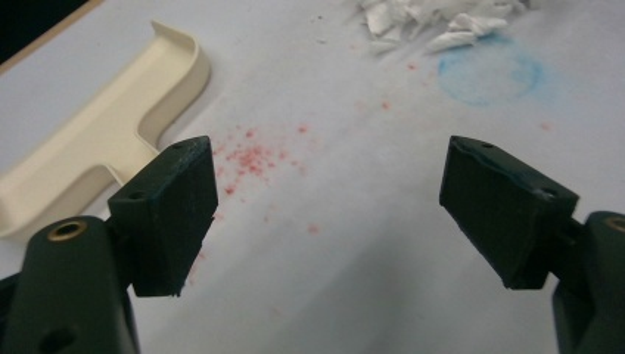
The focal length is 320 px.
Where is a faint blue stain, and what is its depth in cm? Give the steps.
Location: (488, 74)
Edges: (442, 90), (530, 57)
Span in pixels = √((530 - 442)² + (90 - 57)²) = 94 px
True span ≈ 4.4 cm
Depth = focal length · true span / span in pixels = 320 · 4.4 / 94 = 15.0 cm
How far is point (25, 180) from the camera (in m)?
0.23
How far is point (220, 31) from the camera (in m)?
0.25
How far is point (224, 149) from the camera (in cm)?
18.6
